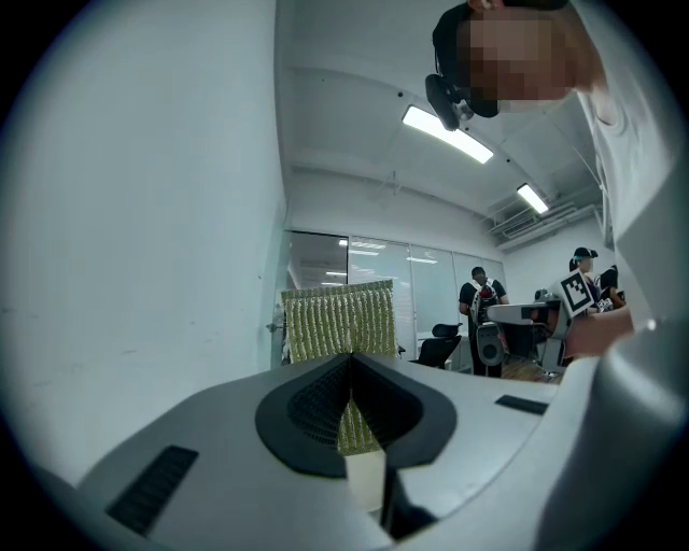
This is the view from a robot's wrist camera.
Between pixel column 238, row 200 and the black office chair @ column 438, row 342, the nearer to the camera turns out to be pixel column 238, row 200.
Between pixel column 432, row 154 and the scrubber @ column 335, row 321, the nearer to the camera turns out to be the scrubber @ column 335, row 321.
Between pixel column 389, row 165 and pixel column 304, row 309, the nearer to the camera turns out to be pixel column 304, row 309.
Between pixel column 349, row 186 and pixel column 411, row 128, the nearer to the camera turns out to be pixel column 411, row 128.
